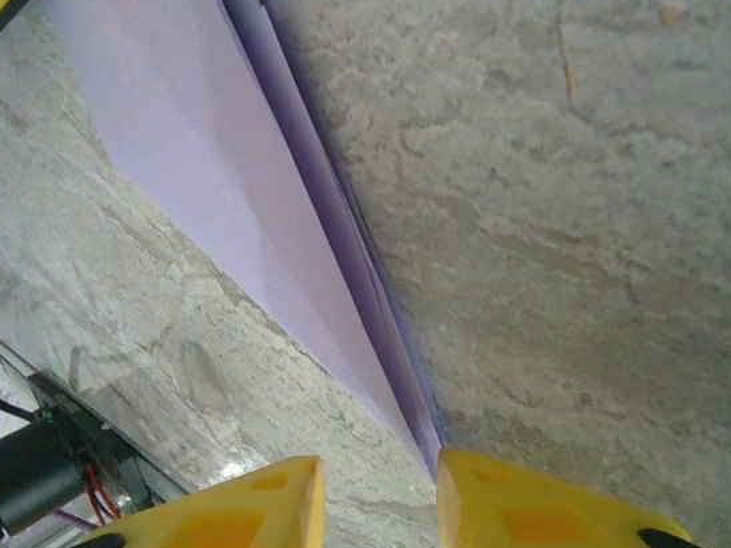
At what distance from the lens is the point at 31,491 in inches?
13.27

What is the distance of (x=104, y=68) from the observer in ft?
0.465

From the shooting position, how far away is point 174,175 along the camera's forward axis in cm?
13.7

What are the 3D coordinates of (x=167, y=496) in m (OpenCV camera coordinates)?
(-0.110, 0.124, 0.288)

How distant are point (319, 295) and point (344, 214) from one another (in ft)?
0.075

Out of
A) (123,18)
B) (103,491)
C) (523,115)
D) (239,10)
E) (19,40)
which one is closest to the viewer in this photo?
(523,115)

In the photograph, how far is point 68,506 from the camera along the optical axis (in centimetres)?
42.1

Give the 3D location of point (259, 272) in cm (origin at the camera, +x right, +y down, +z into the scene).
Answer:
(-2.5, 0.0, 12.5)

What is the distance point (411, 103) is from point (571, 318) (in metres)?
0.039

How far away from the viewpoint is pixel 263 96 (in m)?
0.099

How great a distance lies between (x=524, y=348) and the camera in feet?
0.262

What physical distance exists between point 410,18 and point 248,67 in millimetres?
39

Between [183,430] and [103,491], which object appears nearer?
[183,430]

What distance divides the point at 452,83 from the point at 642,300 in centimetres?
3.8

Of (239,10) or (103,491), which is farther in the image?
(103,491)

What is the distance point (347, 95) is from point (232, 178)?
42 millimetres

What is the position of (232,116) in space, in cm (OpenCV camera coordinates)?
(-2.7, -3.3, 10.9)

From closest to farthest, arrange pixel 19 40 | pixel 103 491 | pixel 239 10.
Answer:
pixel 239 10, pixel 19 40, pixel 103 491

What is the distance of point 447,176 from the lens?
0.078 meters

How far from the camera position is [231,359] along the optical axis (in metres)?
0.157

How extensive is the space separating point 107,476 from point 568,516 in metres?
0.355

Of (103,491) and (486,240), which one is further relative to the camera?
(103,491)

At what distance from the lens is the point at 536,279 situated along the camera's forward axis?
0.074 metres
